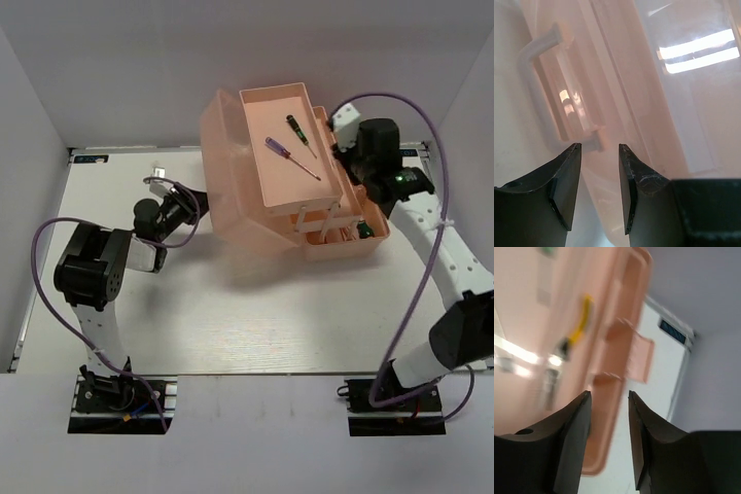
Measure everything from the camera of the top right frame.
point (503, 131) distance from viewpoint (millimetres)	232
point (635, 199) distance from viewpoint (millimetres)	65
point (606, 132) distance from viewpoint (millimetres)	177
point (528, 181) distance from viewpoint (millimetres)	76
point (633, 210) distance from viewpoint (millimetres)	70
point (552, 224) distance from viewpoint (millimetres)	76
